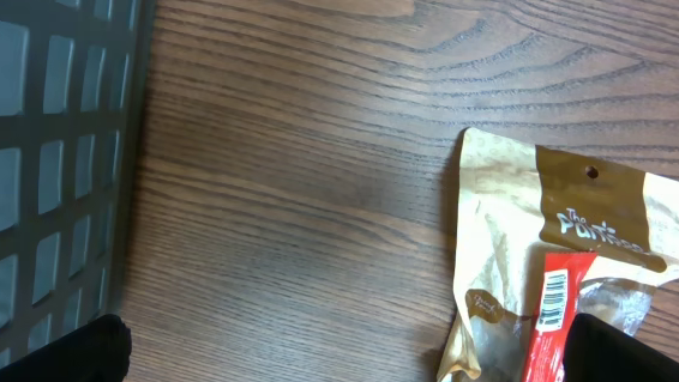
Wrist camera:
camera range to pixel (x=612, y=98): 8.9 inches
pixel (x=122, y=73) depth (from camera): 7.9 inches
3D dist pixel (x=245, y=353) to the pouch at (x=577, y=236): 8.5 inches
depth reading for the pouch at (x=577, y=236): 7.9 inches
Euclidean distance pixel (x=446, y=249) to pixel (x=612, y=98): 5.1 inches
nearest pick (pixel (x=446, y=249), pixel (x=72, y=260)): pixel (x=72, y=260)
pixel (x=245, y=353) z-depth: 10.4 inches
Euclidean pixel (x=172, y=290)–pixel (x=72, y=260): 3.2 inches
